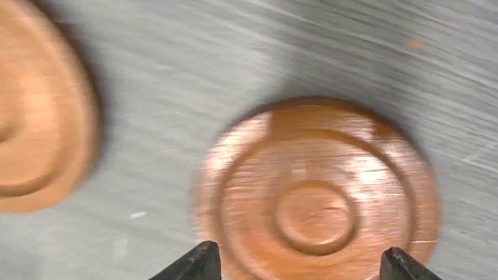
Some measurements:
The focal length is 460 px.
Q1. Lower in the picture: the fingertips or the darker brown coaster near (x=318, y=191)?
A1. In the picture, the fingertips appear lower than the darker brown coaster near (x=318, y=191).

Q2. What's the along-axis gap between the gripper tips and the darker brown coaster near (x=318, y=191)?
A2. Close to 4.8 centimetres.

